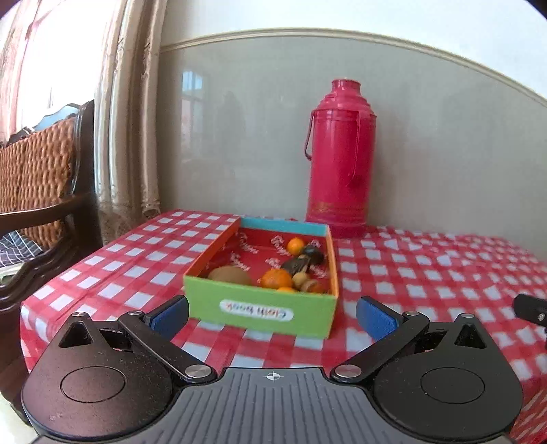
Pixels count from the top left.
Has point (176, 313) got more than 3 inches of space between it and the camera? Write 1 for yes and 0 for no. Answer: 1
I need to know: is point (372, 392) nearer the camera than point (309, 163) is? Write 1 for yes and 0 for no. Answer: 1
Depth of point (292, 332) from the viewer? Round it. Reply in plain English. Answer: The camera sees point (292, 332) at a depth of 10 inches.
